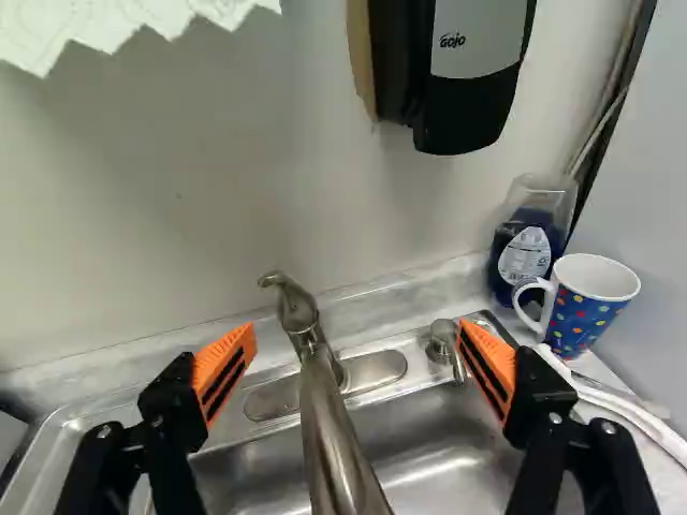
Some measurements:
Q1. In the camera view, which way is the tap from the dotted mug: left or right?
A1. left

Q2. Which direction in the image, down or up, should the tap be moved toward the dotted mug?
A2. up

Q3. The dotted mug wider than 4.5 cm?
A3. yes

